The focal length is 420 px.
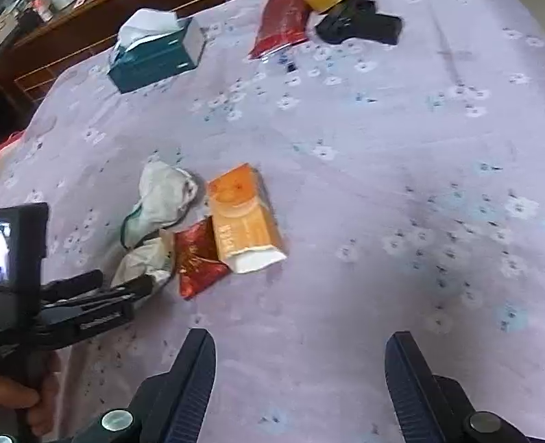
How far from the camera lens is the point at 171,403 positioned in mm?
86

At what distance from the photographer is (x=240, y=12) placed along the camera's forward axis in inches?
25.65

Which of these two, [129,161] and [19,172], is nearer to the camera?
[129,161]

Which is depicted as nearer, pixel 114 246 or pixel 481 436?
pixel 481 436

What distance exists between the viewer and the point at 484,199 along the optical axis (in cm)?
31.8

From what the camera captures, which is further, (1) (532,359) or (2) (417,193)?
(2) (417,193)

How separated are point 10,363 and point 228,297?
0.629 ft

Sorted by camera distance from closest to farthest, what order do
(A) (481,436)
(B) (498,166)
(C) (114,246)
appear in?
(A) (481,436), (B) (498,166), (C) (114,246)

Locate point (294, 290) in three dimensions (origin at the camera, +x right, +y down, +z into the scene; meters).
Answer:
(0.018, 0.056, 0.340)

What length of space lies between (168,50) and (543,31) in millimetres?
520

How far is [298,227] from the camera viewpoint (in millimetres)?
374

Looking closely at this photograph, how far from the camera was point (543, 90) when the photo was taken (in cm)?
35.2

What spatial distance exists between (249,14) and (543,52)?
18.03 inches

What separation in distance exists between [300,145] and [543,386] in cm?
32.0

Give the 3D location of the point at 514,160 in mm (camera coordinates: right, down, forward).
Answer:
(213, -55, 325)

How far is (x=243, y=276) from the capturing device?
367 millimetres

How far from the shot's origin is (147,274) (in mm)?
376

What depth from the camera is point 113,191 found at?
509mm

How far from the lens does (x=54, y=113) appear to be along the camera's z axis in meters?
0.730

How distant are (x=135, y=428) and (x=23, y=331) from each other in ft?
0.739

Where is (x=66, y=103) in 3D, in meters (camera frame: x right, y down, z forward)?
(-0.402, -0.228, 0.727)

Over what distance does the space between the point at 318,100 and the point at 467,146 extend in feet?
0.592

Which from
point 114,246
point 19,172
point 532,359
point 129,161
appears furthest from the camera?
point 19,172
